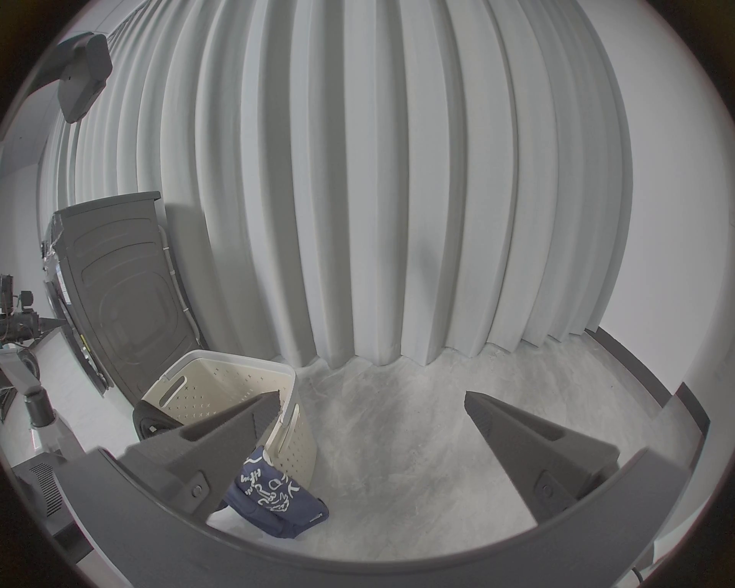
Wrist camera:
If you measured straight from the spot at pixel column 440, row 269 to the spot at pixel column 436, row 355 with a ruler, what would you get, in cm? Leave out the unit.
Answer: 44.5
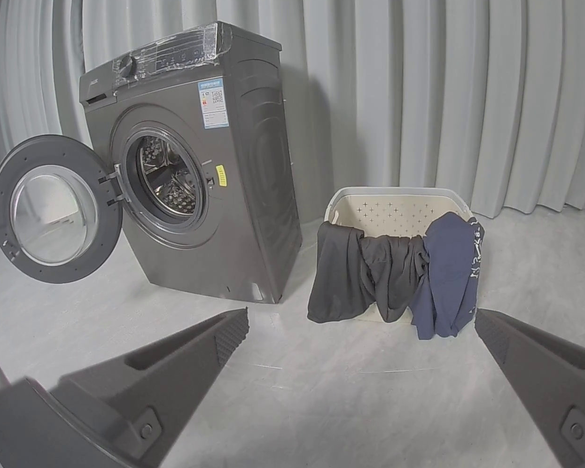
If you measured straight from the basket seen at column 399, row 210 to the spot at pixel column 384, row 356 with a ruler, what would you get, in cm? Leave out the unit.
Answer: 44.6
